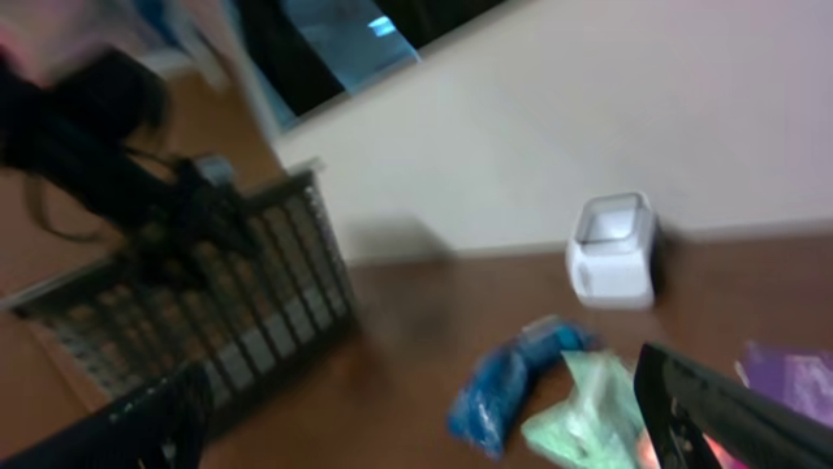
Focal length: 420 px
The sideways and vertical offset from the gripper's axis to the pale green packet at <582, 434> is 12 centimetres right and 18 centimetres down.
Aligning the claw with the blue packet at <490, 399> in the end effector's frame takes 7 centimetres right and 22 centimetres down.
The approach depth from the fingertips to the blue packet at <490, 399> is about 21 centimetres.
